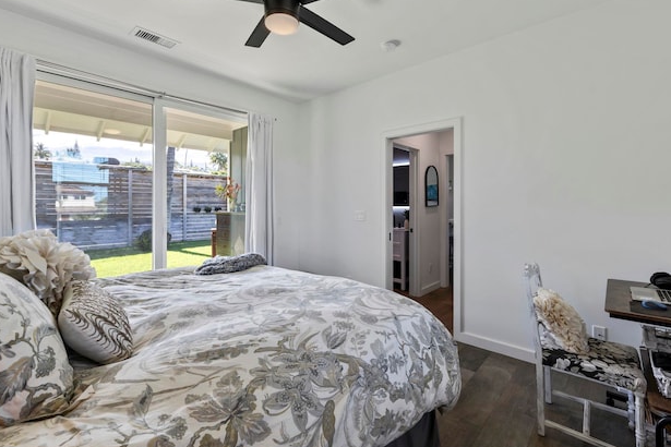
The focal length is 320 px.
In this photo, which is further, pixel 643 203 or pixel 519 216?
pixel 519 216

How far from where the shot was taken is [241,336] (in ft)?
3.60

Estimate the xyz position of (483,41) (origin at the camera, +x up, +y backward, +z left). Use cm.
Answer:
(162, -284, -132)

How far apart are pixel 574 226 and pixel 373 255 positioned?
6.40ft

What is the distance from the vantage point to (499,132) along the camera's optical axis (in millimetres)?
2779

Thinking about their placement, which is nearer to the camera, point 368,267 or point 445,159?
point 368,267

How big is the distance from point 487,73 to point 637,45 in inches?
38.6

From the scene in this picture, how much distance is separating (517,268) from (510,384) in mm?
939

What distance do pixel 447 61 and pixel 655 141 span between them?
1.74 meters

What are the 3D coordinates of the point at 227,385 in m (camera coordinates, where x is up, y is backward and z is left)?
(-0.45, -0.87, 0.30)

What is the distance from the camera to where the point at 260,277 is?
209 cm

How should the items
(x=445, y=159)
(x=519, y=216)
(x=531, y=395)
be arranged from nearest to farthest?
(x=531, y=395) < (x=519, y=216) < (x=445, y=159)

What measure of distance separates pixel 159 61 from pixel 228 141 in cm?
104

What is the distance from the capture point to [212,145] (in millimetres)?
3699

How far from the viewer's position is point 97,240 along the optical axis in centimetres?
288

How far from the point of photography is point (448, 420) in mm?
1884

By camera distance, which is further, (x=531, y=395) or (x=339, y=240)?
(x=339, y=240)

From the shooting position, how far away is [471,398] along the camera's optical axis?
6.92ft

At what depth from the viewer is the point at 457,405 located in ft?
6.66

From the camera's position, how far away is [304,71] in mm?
3442

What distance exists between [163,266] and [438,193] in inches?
154

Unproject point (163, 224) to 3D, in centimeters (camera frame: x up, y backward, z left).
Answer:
(-1, -316, 172)

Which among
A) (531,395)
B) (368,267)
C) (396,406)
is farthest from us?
(368,267)
